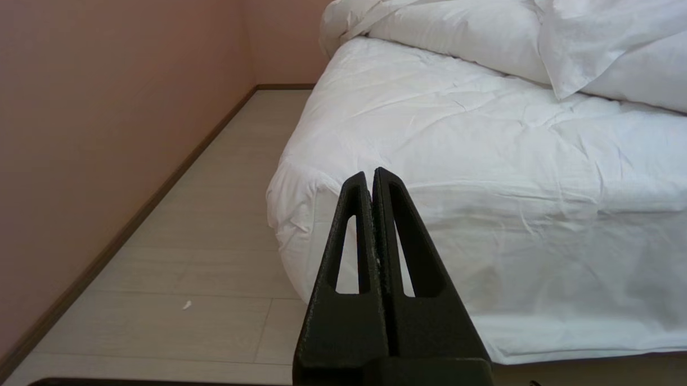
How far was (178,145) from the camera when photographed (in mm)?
1599

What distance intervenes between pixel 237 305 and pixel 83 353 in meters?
0.376

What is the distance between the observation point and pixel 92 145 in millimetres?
1096

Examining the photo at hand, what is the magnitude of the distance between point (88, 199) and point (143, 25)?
0.692 metres

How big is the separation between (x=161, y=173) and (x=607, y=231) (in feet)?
4.867

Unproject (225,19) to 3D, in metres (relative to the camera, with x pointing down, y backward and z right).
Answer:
(-0.988, -2.081, -0.671)

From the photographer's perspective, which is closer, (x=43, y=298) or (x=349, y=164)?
(x=349, y=164)

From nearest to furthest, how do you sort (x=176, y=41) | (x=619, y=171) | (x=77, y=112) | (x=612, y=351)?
(x=619, y=171)
(x=612, y=351)
(x=77, y=112)
(x=176, y=41)

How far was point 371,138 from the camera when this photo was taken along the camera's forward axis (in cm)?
52.2

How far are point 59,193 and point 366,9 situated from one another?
1.028 metres

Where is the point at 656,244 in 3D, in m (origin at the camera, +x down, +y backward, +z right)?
(0.065, -0.458, 0.394)

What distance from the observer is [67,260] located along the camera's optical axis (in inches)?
39.58

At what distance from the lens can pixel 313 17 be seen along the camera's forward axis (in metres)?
2.422

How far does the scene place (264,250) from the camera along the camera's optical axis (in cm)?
118.2

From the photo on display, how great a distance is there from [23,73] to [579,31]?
1200 mm

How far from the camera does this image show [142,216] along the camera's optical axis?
4.346ft

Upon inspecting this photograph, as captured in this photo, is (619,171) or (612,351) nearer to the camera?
(619,171)

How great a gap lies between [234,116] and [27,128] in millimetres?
1401

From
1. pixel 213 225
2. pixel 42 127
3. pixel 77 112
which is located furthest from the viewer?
pixel 213 225

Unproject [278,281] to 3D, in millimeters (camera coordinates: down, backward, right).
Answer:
(262, -1064, -189)

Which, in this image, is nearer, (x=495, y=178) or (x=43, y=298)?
(x=495, y=178)

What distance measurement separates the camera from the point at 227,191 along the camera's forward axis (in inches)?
58.70

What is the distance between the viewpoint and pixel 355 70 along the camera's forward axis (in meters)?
0.838
